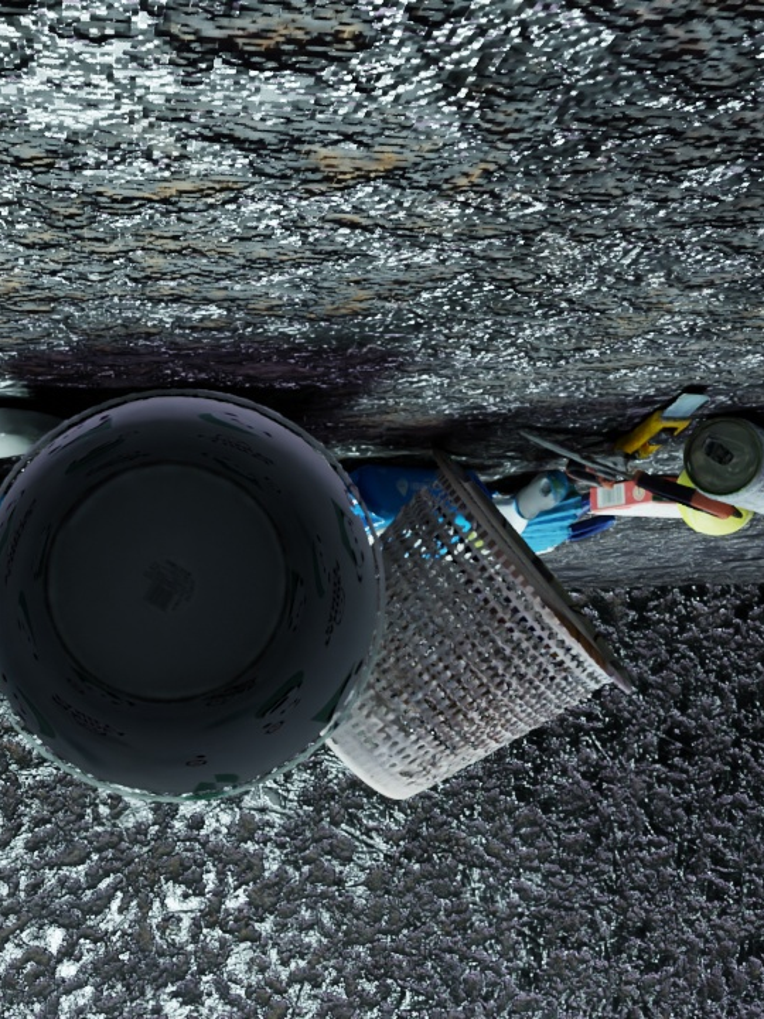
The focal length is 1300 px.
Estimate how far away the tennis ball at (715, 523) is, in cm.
105.1
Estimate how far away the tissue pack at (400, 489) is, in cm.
106.9
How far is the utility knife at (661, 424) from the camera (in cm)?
87.9
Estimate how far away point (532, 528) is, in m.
1.081
